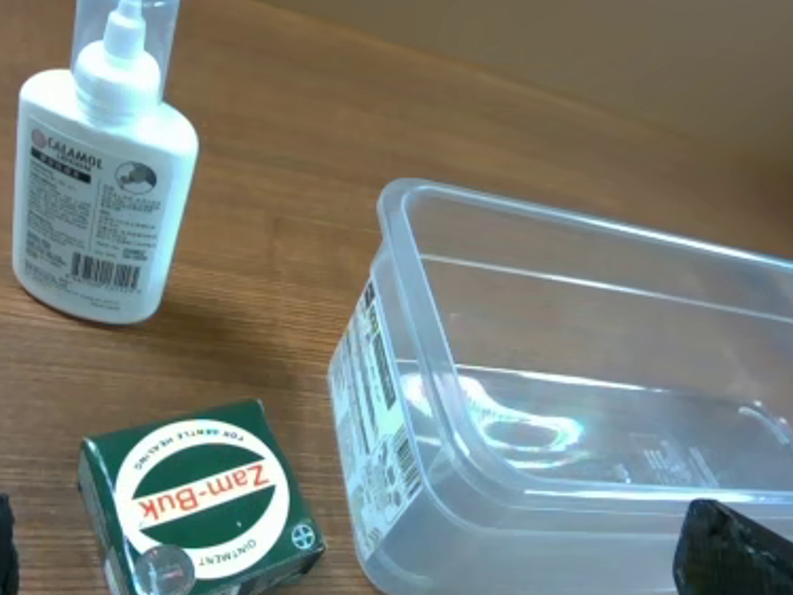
Operator: Is it false that the container at (599, 371) sits left of the photo's centre?
Robot: Yes
Operator: Would it be wrong to say the bottle at (106, 142) is in the right half of the picture?
Robot: Yes
Operator: Does a rightward nudge carry the container at (599, 371) away from the centre or toward the centre of the image?
Robot: Away from the centre
